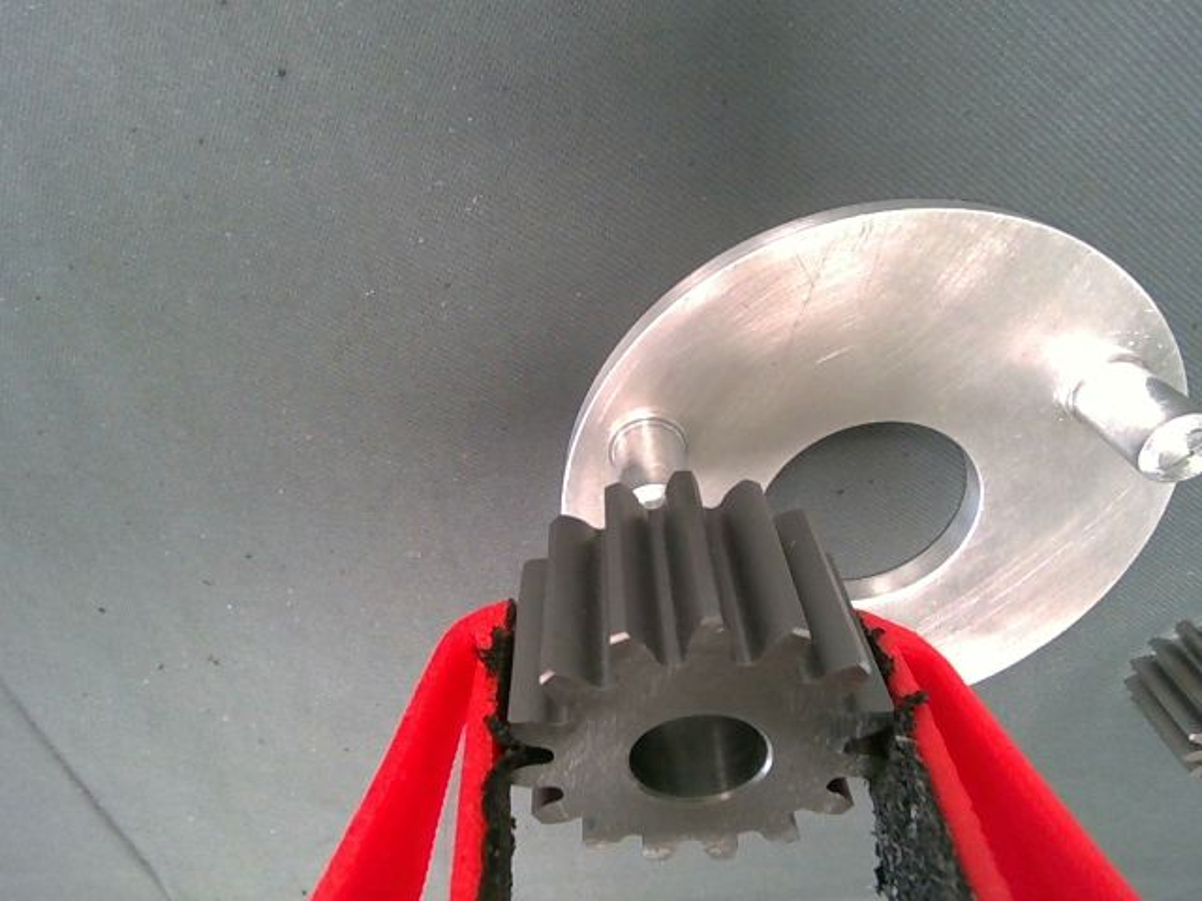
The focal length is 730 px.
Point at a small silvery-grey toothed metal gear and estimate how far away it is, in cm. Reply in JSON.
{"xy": [699, 686], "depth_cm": 7.2}
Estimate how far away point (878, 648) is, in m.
0.079
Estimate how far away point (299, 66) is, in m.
0.119
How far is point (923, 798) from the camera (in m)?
0.070
